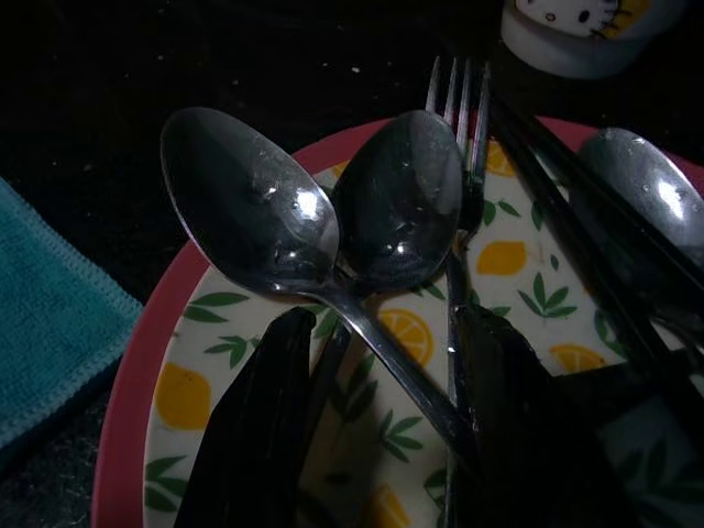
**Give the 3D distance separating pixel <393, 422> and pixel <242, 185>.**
7.4 cm

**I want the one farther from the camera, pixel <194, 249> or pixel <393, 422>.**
pixel <194, 249>

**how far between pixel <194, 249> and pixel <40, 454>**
6.5 cm

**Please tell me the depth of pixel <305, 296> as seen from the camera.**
12.1 cm

